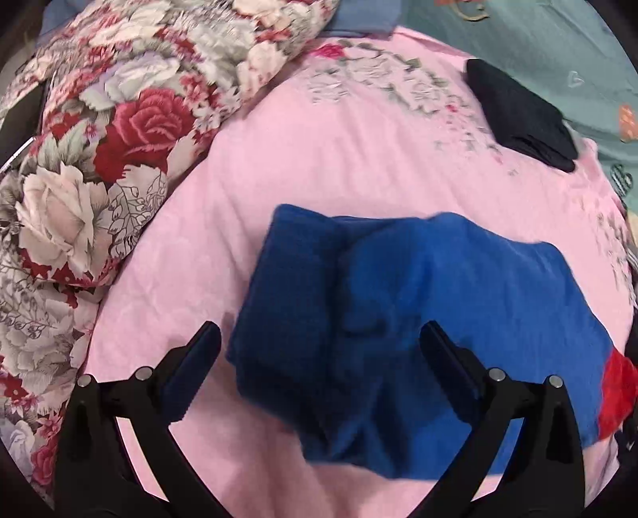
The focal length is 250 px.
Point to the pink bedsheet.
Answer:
[339,152]

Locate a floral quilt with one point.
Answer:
(100, 140)

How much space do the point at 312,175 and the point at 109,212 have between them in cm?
15.1

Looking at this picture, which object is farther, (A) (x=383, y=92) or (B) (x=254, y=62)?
(A) (x=383, y=92)

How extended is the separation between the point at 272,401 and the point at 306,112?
9.47 inches

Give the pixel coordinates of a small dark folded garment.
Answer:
(518, 116)

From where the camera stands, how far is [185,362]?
7.3 cm

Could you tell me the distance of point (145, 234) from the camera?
0.485 ft

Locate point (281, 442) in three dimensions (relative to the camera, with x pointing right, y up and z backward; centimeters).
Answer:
(-2.0, -10.4, -10.6)

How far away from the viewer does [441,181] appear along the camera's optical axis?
19.9 centimetres

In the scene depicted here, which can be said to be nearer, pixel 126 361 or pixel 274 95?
pixel 126 361

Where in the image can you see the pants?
(419, 311)

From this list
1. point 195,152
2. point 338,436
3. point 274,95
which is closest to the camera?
point 338,436

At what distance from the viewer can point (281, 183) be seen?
181mm

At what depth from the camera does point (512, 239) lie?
18.5 cm

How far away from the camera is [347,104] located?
22.6 cm

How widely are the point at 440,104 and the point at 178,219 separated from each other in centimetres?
31.8

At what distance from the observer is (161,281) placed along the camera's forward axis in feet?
0.458

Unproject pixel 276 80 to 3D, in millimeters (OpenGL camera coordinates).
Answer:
(-51, 214, -244)

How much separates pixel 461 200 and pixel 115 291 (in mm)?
291

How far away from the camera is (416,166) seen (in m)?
0.202
